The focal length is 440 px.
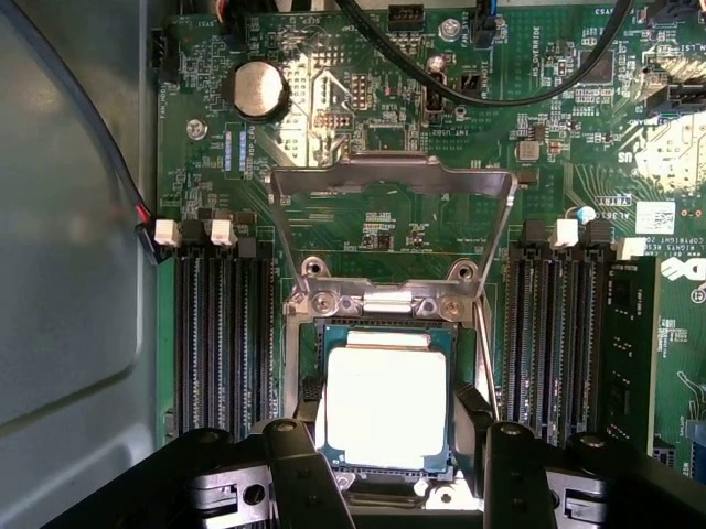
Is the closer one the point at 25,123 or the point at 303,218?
the point at 25,123

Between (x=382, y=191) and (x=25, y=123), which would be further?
(x=382, y=191)

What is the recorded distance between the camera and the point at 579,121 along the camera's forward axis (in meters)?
0.155

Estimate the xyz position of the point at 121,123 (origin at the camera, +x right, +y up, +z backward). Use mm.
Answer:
(-81, 51, -150)

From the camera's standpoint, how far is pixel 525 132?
15.7 centimetres

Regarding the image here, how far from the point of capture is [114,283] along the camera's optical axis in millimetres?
149

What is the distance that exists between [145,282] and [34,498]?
0.075m

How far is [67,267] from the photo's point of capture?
0.416ft

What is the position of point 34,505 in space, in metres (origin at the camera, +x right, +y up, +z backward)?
(-0.088, -0.065, -0.118)

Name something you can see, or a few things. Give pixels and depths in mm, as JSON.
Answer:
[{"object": "cpu", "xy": [386, 400], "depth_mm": 156}]

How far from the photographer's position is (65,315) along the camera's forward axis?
0.417ft

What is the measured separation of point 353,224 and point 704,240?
0.126 m

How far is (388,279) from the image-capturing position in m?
0.164

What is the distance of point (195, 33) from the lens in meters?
0.167

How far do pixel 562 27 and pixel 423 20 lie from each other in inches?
1.97

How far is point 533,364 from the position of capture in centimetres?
15.8

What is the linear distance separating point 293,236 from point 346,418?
7.0 cm

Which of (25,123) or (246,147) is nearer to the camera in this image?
(25,123)
